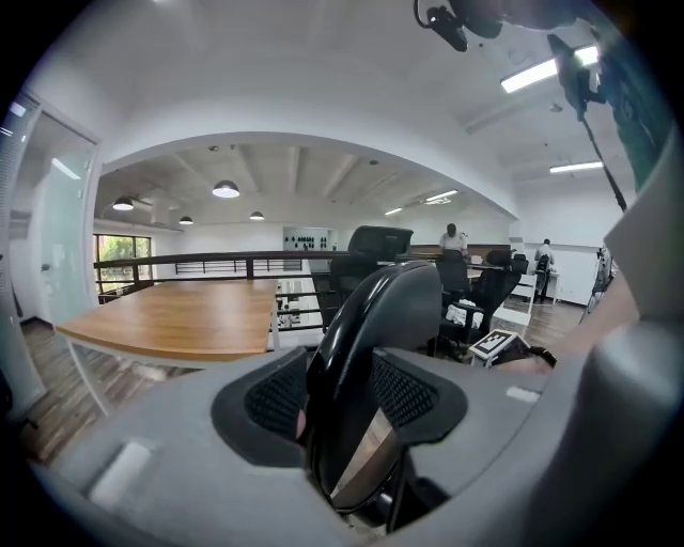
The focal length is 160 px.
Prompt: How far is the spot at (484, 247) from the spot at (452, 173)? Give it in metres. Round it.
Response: roughly 3.7 metres

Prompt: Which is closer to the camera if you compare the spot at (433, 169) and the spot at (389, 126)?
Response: the spot at (389, 126)

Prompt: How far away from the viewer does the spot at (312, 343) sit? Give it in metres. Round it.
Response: roughly 1.5 metres

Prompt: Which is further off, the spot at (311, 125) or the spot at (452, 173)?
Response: the spot at (452, 173)

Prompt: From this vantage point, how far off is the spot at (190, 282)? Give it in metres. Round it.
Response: roughly 1.0 metres

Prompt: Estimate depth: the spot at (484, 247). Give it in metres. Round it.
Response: roughly 4.1 metres

